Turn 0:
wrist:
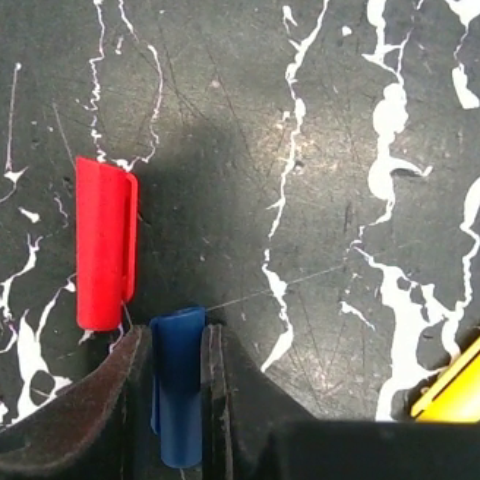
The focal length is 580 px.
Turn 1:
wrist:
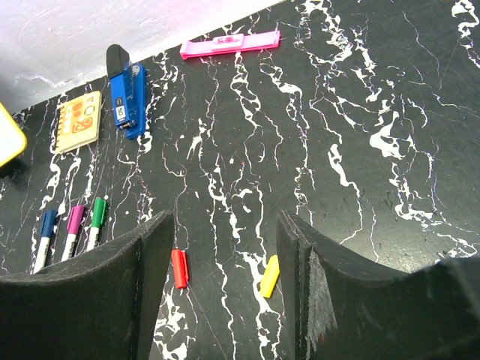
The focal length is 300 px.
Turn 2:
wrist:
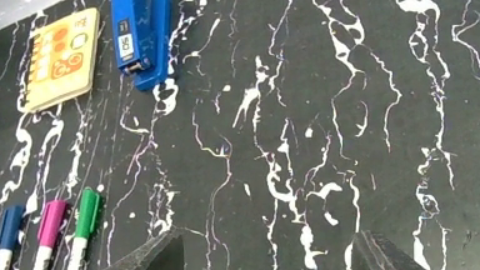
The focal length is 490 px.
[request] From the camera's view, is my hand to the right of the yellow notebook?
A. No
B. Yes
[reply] B
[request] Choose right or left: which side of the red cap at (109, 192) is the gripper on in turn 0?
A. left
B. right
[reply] B
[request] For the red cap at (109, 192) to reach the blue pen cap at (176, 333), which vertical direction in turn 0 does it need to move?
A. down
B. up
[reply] A
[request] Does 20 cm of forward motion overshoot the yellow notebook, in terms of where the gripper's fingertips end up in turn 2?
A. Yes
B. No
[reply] B
